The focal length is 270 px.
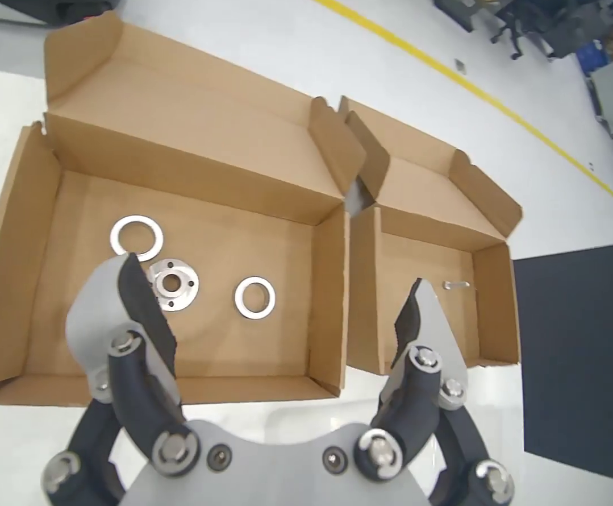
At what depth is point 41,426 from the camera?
195mm

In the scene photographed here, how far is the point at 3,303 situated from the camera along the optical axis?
0.553ft

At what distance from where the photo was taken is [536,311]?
105.4 cm

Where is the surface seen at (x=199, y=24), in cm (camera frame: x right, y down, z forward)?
(-47.4, -102.3, 116.3)

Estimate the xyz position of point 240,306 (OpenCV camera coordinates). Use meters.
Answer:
(-0.076, 0.061, 0.306)

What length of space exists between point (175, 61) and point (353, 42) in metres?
1.656

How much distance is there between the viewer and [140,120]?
0.251 meters

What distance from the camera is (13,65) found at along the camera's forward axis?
745mm

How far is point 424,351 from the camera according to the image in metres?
0.090

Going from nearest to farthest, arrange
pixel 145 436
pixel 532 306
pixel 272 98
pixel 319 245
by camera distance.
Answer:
pixel 145 436
pixel 319 245
pixel 272 98
pixel 532 306

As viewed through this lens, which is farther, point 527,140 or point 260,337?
point 527,140

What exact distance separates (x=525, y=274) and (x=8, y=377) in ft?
4.722

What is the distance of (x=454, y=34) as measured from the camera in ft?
7.616

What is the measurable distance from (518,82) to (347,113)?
3498 millimetres

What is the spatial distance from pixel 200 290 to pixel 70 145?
7.36 inches

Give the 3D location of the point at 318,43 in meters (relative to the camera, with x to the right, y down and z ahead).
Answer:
(0.065, -1.137, 1.501)

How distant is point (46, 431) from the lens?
0.642ft

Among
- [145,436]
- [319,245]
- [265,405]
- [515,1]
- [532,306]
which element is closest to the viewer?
[145,436]

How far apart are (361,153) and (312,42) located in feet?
4.958

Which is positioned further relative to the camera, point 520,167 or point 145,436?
point 520,167

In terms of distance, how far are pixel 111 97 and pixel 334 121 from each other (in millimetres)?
295

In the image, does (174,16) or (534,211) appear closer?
(174,16)

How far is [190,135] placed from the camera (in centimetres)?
27.6
